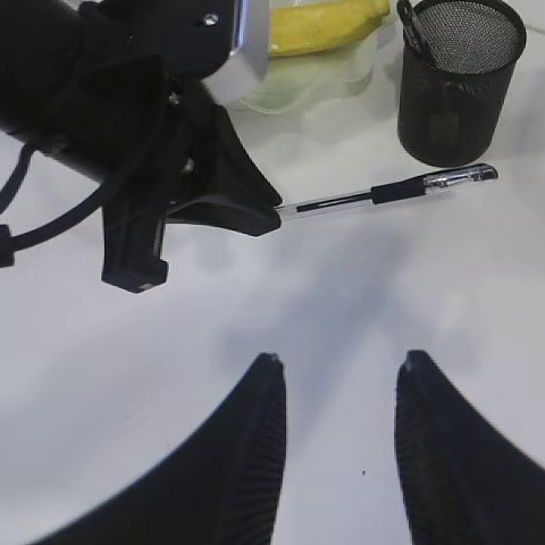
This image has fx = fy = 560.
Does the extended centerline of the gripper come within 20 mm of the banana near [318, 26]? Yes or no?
No
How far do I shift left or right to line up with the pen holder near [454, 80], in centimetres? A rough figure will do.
8 cm to the right
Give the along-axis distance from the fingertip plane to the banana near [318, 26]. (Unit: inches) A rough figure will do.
16 in
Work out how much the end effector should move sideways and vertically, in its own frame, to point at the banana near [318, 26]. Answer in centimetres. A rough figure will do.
1 cm to the left and 5 cm up
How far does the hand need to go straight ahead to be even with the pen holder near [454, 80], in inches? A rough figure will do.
11 in
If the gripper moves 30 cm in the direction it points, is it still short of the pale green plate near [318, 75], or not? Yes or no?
Yes
